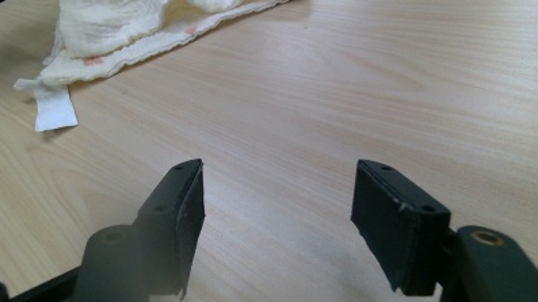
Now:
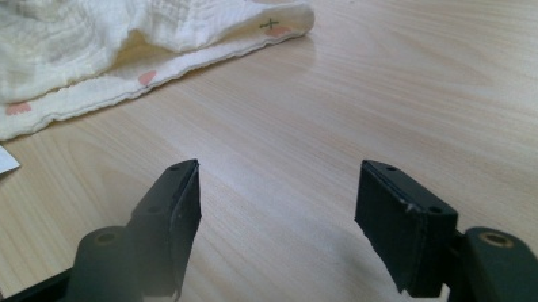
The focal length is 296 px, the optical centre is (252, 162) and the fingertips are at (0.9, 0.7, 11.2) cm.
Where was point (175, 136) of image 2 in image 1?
[150, 156]
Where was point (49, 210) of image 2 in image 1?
[35, 234]
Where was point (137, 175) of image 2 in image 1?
[118, 195]
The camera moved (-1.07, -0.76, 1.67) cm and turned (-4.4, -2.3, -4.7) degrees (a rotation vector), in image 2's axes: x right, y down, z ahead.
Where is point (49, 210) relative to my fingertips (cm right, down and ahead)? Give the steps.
In image 1: (35, 234)
Lens distortion: small
Corrected for the turn = (35, 234) rotated by (4.4, 2.3, 4.7) degrees = (51, 192)
Disparity in y = 192 − 210 = -18 px
Pixels from centre = 192 − 162 = 30 px
Depth = (focal length × move down − pixels from centre × move ahead) ÷ disparity = (296 × (-0.76) − 30 × 1.67) ÷ (-18) = (-224.96 − 50.1) ÷ (-18) = -275.06 ÷ (-18) = 15.3 cm
Right of the camera = (x − centre x) × depth ÷ focal length = (49 − 252) × 15.3 ÷ 296 = -10.5 cm
Down from the camera = (y − centre y) × depth ÷ focal length = (210 − 162) × 15.3 ÷ 296 = 2.5 cm
Offset = (right, down, depth) − fingertips = (-10.5, 2.5, 15.3) − (0.9, 0.7, 11.2) = (-11.4, 1.8, 4.1) cm
Would closing now pinch that exact spot? no
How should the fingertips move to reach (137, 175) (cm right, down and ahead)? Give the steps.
In image 1: (118, 195)
Lens distortion: small
Corrected for the turn = (118, 195) rotated by (4.4, 2.3, 4.7) degrees = (131, 161)
Disparity in y = 161 − 175 = -14 px
Pixels from centre = 161 − 162 = -1 px
Depth = (focal length × move down − pixels from centre × move ahead) ÷ disparity = (296 × (-0.76) − (-1) × 1.67) ÷ (-14) = (-224.96 − (-1.67)) ÷ (-14) = -223.29 ÷ (-14) = 15.9 cm
Right of the camera = (x − centre x) × depth ÷ focal length = (137 − 252) × 15.9 ÷ 296 = -6.2 cm
Down from the camera = (y − centre y) × depth ÷ focal length = (175 − 162) × 15.9 ÷ 296 = 0.7 cm
Offset = (right, down, depth) − fingertips = (-6.2, 0.7, 15.9) − (0.9, 0.7, 11.2) = (-7.1, 0.0, 4.7) cm
Would closing now pinch that exact spot? no
